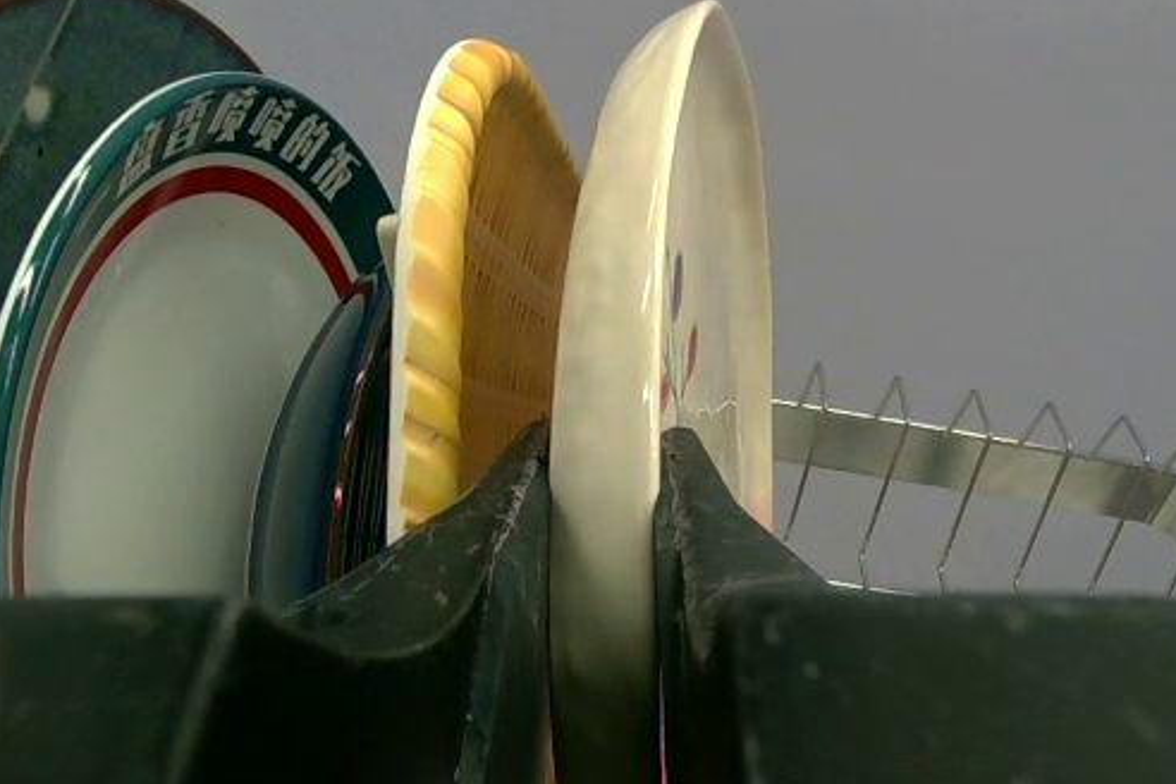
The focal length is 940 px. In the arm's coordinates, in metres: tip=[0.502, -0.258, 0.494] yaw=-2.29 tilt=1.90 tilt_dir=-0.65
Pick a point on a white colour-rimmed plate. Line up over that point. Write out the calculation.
White colour-rimmed plate: pixel (194, 249)
Spot straight below the gripper: (612, 446)
Offset right in the image ≈ -0.093 m
Offset up in the image ≈ 0.066 m
Image right, in the arm's axes = (cos(yaw), sin(yaw)) = (cos(-2.29), sin(-2.29)) = (-0.659, -0.752)
Image up, in the arm's axes = (-sin(yaw), cos(yaw)) = (0.752, -0.659)
Move = offset right × image right + offset up × image up = -0.093 × (-0.659, -0.752) + 0.066 × (0.752, -0.659) = (0.111, 0.026) m
New position = tip + move = (0.502, -0.258) + (0.111, 0.026) = (0.613, -0.232) m
Distance to move = √(0.111² + 0.026²) = 0.114 m
Lined up before moving (within 0.02 m)? 0.114 ≥ 0.02, so no
